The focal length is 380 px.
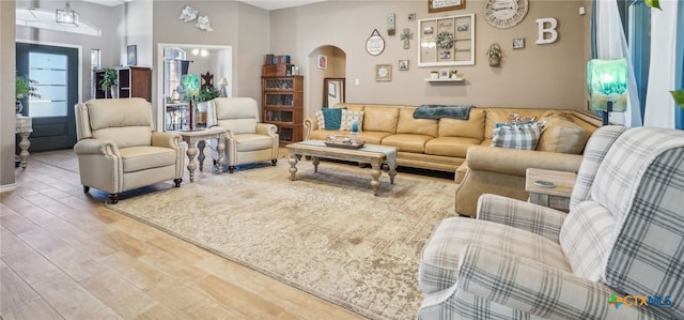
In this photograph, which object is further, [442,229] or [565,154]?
[565,154]

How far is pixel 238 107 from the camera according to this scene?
568 cm

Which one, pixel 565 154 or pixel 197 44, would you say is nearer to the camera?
pixel 565 154

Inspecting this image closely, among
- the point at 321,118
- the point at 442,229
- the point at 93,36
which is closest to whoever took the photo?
the point at 442,229

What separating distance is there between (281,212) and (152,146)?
2.00 m

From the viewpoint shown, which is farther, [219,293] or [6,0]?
[6,0]

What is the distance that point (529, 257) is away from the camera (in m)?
1.44

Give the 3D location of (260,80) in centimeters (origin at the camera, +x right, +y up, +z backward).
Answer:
(-169, 163, -786)

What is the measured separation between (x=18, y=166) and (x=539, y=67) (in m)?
7.44

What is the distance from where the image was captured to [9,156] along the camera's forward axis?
13.4 feet

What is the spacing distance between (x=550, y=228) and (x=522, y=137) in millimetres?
1419

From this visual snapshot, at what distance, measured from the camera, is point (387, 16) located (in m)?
6.34

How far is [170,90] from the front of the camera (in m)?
9.74

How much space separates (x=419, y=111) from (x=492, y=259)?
4817mm

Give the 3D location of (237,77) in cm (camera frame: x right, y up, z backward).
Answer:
(-204, 161, -744)

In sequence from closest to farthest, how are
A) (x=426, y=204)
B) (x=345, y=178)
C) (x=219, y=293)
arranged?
(x=219, y=293) → (x=426, y=204) → (x=345, y=178)

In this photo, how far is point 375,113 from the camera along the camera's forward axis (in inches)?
241

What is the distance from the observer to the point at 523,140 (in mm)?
2994

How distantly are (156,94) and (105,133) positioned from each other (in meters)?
3.14

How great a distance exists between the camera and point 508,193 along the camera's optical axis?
2998 mm

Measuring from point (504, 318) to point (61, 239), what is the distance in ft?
9.85

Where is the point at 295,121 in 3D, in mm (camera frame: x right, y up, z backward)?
(-908, 751, -7430)

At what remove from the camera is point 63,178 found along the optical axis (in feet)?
15.7
